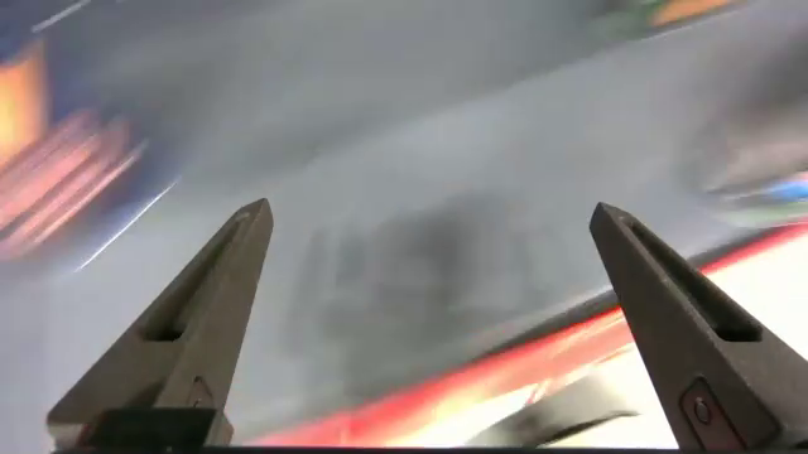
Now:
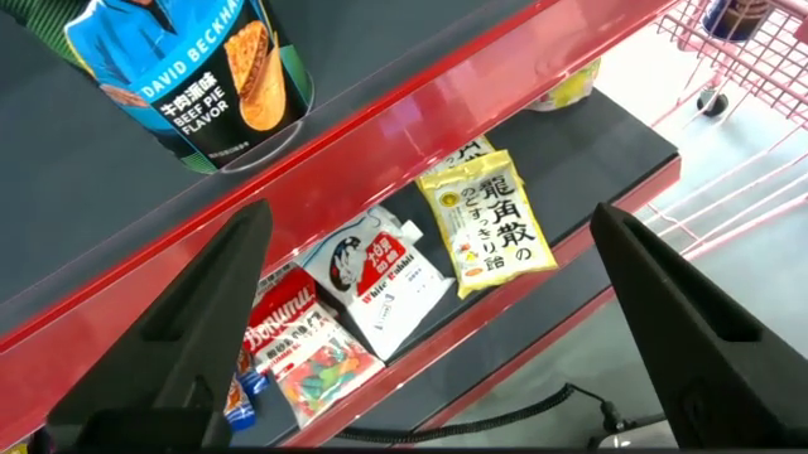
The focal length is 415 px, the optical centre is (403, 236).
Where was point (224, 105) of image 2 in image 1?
out of view
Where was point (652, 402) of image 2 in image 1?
hidden
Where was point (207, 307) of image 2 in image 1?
on the gripper
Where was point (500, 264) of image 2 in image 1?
hidden
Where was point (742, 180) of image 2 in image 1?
out of view
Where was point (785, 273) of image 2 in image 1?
out of view
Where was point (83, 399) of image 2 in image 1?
on the gripper
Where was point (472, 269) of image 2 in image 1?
hidden
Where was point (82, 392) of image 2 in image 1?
on the gripper
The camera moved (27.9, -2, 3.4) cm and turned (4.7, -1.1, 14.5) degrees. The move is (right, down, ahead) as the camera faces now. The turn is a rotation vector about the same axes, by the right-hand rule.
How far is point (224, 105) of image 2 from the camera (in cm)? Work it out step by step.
In image 1: out of view, so can't triangulate
Depth by eye ≈ 14.0 cm
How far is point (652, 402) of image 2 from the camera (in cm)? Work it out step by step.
In image 1: hidden, so can't triangulate
Depth by eye ≈ 92.6 cm
